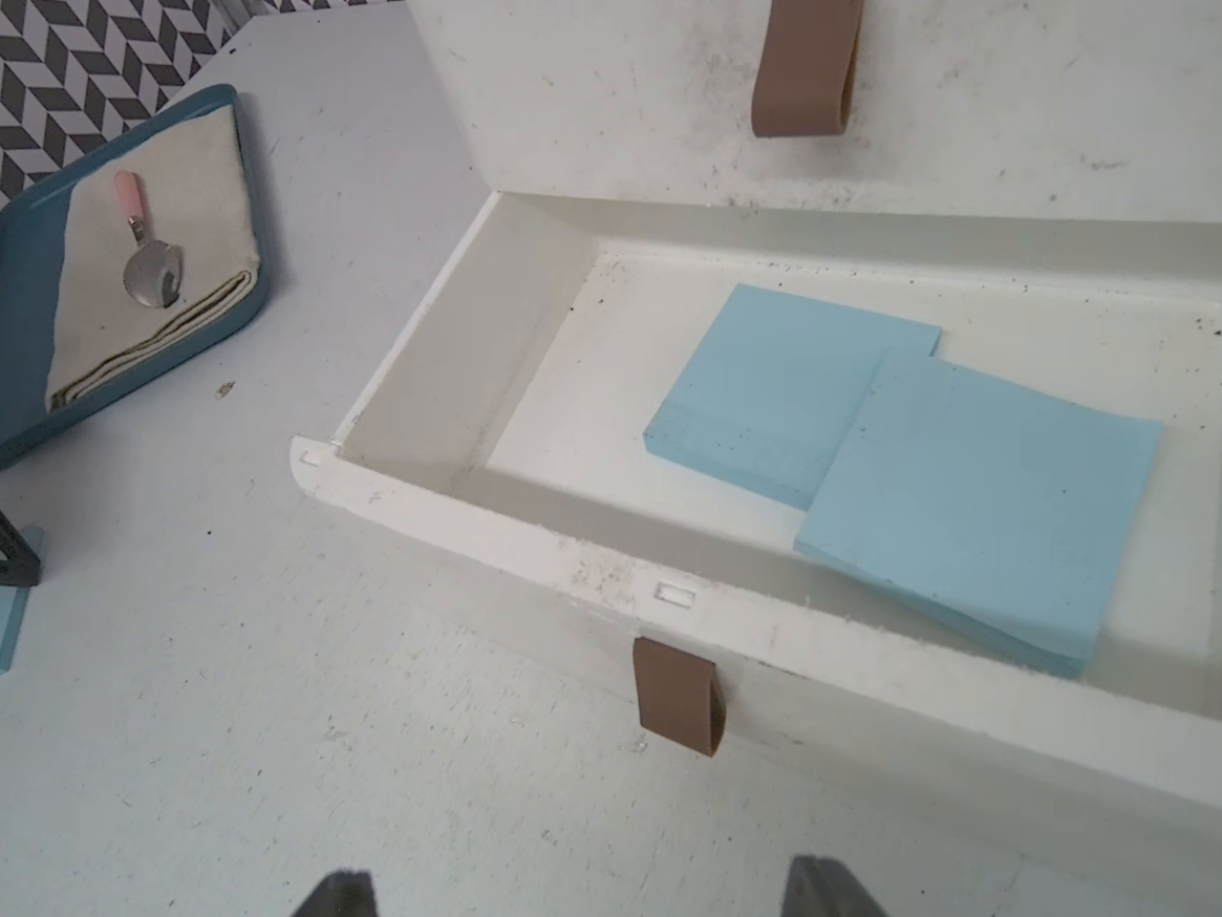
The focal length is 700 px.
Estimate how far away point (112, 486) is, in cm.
35.8
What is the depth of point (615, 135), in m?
0.209
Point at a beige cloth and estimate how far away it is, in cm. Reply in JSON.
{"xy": [185, 164], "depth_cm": 50.4}
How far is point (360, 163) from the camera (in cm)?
44.8
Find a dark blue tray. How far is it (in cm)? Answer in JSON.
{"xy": [3, 422], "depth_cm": 41.7}
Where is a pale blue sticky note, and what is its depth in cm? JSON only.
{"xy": [758, 409], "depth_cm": 23.9}
